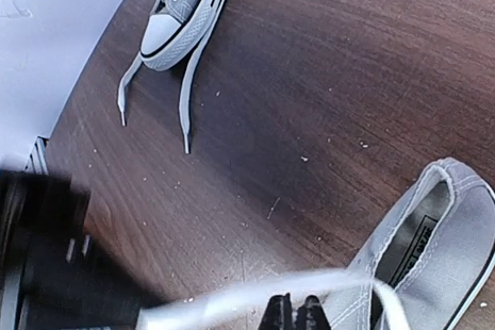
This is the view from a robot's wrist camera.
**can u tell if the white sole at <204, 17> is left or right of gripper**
Left.

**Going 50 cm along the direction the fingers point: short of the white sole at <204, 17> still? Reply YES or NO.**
NO.

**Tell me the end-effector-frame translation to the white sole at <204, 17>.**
Left: 9.4 cm, up: 3.6 cm and forward: 32.0 cm.

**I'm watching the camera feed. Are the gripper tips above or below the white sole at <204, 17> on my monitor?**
Below.

